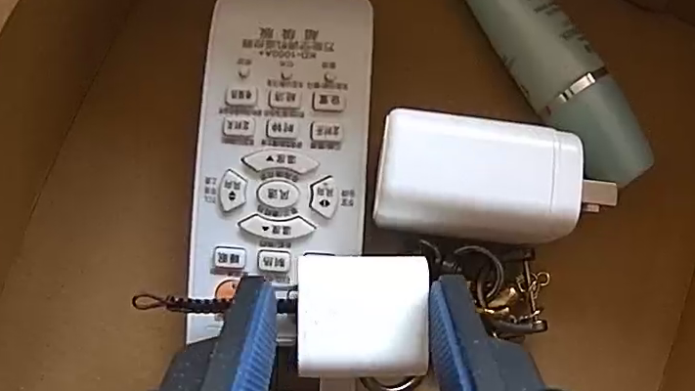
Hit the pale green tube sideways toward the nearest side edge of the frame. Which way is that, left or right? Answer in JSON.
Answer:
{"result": "right"}
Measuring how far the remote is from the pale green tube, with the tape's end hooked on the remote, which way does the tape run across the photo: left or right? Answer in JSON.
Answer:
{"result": "right"}
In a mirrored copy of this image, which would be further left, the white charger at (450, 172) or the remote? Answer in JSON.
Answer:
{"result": "the white charger"}
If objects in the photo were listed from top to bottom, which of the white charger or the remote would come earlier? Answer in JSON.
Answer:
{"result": "the remote"}
